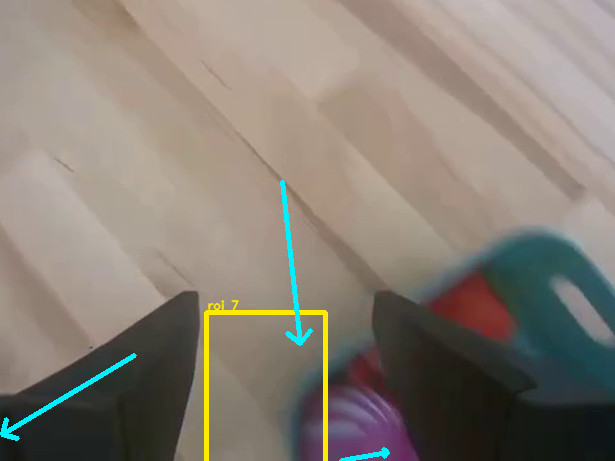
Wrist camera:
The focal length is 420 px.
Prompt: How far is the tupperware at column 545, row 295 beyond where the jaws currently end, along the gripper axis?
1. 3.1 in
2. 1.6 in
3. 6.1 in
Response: 1.

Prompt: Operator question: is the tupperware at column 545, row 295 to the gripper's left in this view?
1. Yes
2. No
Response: 2.

